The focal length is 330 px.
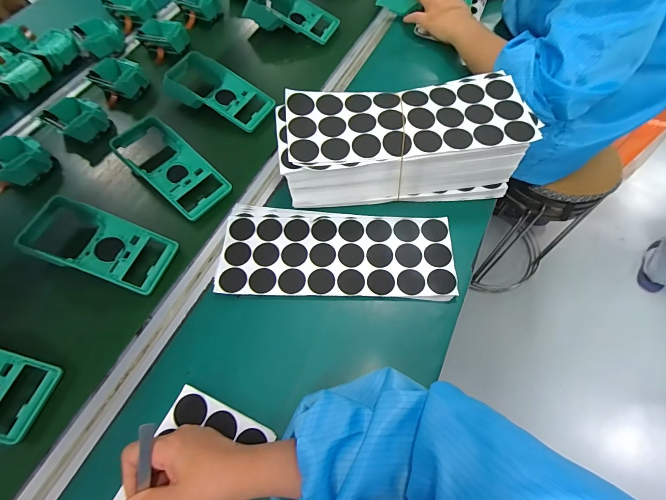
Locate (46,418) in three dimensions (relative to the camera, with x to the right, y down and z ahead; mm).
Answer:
(-314, 185, 366)

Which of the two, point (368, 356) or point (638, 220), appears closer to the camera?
point (368, 356)

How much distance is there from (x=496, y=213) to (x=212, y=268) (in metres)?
1.215

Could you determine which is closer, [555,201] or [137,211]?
[137,211]

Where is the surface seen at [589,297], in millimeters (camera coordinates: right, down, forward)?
(903, 168, 1166)

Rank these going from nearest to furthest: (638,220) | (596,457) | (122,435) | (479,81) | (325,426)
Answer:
1. (325,426)
2. (122,435)
3. (479,81)
4. (596,457)
5. (638,220)

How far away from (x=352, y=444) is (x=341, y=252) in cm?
22.6

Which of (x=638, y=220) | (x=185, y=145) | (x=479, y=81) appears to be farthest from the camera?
(x=638, y=220)

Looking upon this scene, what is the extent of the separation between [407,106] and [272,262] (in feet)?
0.874

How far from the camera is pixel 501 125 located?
16.26 inches

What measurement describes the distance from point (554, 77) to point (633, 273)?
1.156 m

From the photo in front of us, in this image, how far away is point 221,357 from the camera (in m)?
0.392

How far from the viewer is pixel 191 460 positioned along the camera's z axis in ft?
0.923

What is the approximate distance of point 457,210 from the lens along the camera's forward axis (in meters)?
0.469

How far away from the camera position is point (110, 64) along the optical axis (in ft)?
2.036

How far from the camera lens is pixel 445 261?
430 mm

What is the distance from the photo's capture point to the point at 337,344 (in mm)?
403

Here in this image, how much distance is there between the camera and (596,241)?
1359 millimetres

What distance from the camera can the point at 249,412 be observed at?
0.375m

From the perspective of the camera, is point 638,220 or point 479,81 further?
point 638,220

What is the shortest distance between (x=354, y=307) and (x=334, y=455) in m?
0.169

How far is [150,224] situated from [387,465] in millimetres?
460

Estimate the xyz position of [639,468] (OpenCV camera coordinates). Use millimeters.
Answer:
(926, 661, 987)
